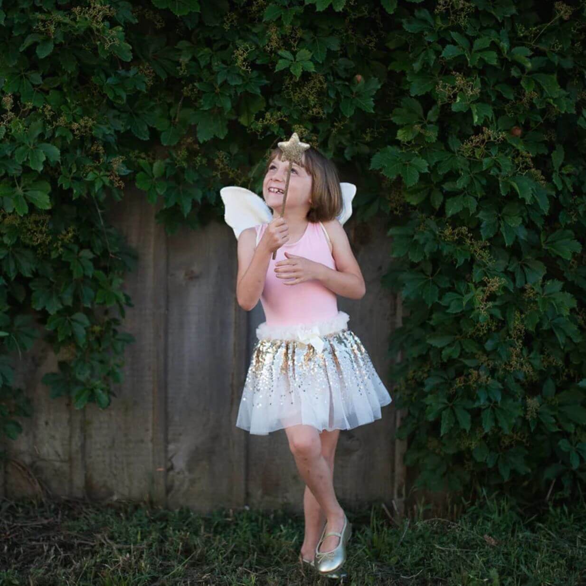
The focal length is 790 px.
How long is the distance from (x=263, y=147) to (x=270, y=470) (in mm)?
1350

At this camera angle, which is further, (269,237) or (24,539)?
(24,539)

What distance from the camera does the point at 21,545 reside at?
296 centimetres

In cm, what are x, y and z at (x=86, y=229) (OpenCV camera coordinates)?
(-81, -25, 310)

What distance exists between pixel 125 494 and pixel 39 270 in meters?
1.03

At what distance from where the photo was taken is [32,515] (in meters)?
3.21

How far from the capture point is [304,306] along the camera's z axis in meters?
2.62

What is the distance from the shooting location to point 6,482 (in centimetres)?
334

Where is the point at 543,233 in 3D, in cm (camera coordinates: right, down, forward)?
(94, -22, 294)

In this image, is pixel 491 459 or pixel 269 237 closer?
pixel 269 237

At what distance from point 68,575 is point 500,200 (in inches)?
79.8

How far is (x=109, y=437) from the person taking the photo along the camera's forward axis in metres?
3.35

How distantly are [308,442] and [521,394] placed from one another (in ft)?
3.28

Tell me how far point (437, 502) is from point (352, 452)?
0.40 metres

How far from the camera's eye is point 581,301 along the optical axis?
10.1 feet

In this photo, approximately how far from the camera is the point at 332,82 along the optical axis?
2.90 meters

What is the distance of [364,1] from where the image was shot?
9.57 ft

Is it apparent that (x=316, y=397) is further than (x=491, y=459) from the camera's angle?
No

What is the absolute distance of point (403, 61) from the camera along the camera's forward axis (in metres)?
2.89

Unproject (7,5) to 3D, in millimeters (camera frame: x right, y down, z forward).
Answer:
(-993, -998, 2738)

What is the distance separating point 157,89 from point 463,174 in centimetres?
121
